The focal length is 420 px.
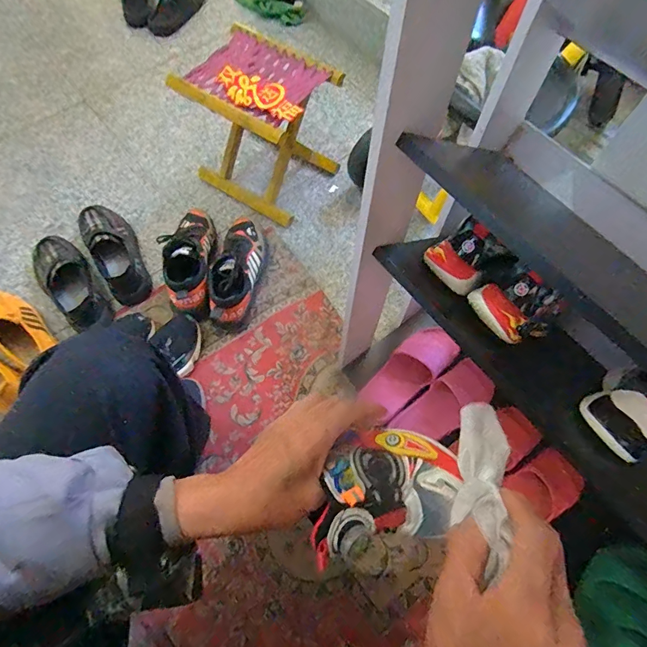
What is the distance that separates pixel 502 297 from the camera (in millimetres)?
468

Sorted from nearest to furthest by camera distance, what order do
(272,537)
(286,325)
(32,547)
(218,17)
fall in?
(32,547)
(272,537)
(286,325)
(218,17)

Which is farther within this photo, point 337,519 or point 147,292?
point 147,292

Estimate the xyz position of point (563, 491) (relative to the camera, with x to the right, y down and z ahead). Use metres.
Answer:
(0.405, 0.283, 0.706)

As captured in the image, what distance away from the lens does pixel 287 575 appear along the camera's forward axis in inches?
28.04

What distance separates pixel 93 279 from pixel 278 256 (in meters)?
0.38

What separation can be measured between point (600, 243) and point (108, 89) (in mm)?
1278

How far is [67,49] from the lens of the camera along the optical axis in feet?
3.99

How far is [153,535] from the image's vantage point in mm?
302

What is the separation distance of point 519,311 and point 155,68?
1.28 metres

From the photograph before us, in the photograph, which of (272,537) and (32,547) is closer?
(32,547)

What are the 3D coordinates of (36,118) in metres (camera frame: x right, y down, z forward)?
(-0.760, -0.542, 1.111)

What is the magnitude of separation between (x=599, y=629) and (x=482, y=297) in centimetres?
57.3

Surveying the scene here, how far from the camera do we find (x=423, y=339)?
0.81 metres

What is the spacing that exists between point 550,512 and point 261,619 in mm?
503

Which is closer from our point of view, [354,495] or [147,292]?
[354,495]

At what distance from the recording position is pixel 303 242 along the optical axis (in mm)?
981

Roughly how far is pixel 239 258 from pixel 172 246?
135mm

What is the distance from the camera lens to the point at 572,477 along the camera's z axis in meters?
0.73

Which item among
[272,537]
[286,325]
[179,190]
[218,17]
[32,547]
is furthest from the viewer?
[218,17]

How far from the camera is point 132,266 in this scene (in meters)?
0.89

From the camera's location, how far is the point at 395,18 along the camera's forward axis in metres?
0.25

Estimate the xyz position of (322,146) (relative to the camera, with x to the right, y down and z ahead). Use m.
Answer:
(-0.004, -0.469, 1.111)
